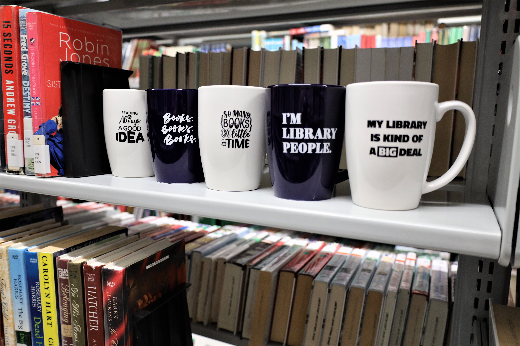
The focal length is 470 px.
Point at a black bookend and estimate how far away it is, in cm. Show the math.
Position in the image: (87, 116)
Edges: (80, 176), (91, 65)
Span in the image = sqrt((91 - 80)**2 + (176 - 65)**2) = 112 px
Real span ~ 14.8 cm
Distance from the camera = focal length * real span / span in the image = 470 * 14.8 / 112 = 62.1 cm
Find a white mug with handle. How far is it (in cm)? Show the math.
Position in the image: (397, 141)
Edges: (381, 209), (411, 81)
Span in the image = sqrt((411 - 381)**2 + (209 - 81)**2) = 131 px
Real span ~ 12.7 cm
Distance from the camera = focal length * real span / span in the image = 470 * 12.7 / 131 = 45.6 cm
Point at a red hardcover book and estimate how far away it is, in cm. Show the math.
Position in the image: (48, 77)
Edges: (36, 174), (73, 19)
Span in the image = sqrt((73 - 36)**2 + (174 - 19)**2) = 159 px
Real span ~ 20.6 cm
Distance from the camera = focal length * real span / span in the image = 470 * 20.6 / 159 = 60.9 cm
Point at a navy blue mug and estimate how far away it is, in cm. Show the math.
Position in the image: (305, 140)
Edges: (303, 200), (307, 84)
Span in the image = sqrt((307 - 303)**2 + (200 - 84)**2) = 116 px
Real span ~ 12.0 cm
Distance from the camera = focal length * real span / span in the image = 470 * 12.0 / 116 = 48.6 cm
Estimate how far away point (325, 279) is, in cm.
63.8
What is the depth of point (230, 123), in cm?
51.2
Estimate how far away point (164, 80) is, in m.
0.78
